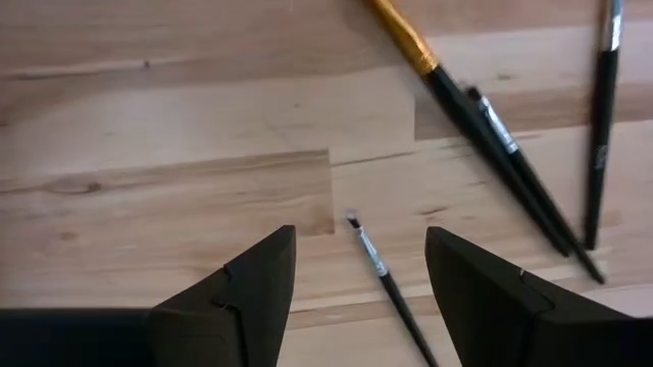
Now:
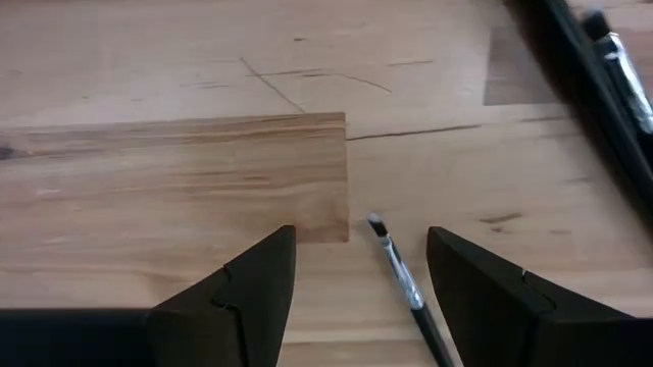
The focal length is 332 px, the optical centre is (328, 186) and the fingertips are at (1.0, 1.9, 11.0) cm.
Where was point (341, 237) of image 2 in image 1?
[329, 231]
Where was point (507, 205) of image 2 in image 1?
[436, 202]
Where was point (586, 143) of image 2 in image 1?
[479, 159]
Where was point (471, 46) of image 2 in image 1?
[403, 104]
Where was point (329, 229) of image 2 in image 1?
[321, 226]
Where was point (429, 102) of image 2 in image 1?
[381, 139]
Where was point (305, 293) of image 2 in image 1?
[303, 272]
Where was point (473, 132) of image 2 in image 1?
[410, 157]
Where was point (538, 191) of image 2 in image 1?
[454, 191]
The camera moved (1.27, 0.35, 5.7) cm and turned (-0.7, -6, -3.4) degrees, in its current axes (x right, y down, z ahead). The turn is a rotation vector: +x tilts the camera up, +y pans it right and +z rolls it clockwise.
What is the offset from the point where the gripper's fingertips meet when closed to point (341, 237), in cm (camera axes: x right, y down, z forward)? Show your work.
In image 1: (329, 231)
Lens distortion: small
With the camera's turn undone = (329, 231) rotated by (0.7, 6, 3.4) degrees = (361, 228)
Shift in x = 361 - 341 = 20 px
Pixels from centre = 361 - 328 = 33 px
Depth = (focal length * move right - pixels from centre * move ahead) / shift = (332 * 1.27 - 33 * 5.7) / 20 = (421.64 - 188.1) / 20 = 233.54 / 20 = 11.7 cm
Right of the camera = (x - centre x) * depth / focal length = (341 - 328) * 11.7 / 332 = 0.5 cm
Down from the camera = (y - centre y) * depth / focal length = (237 - 186) * 11.7 / 332 = 1.8 cm
From the fingertips = (right, down, depth) - fingertips = (0.5, 1.8, 11.7) - (1.0, 1.9, 11.0) = (-0.5, -0.1, 0.7) cm
Between the fingers? maybe
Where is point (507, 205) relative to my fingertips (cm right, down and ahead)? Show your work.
In image 1: (436, 202)
Lens distortion: small
With the camera's turn undone = (436, 202) rotated by (0.7, 6, 3.4) degrees = (475, 206)
Shift in x = 475 - 507 = -32 px
Pixels from centre = 475 - 328 = 147 px
Depth = (focal length * move right - pixels from centre * move ahead) / shift = (332 * 1.27 - 147 * 5.7) / (-32) = (421.64 - 837.9) / (-32) = -416.26 / (-32) = 13.0 cm
Right of the camera = (x - centre x) * depth / focal length = (507 - 328) * 13.0 / 332 = 7.0 cm
Down from the camera = (y - centre y) * depth / focal length = (205 - 186) * 13.0 / 332 = 0.7 cm
From the fingertips = (right, down, depth) - fingertips = (7.0, 0.7, 13.0) - (1.0, 1.9, 11.0) = (6.0, -1.2, 2.0) cm
Between the fingers? no
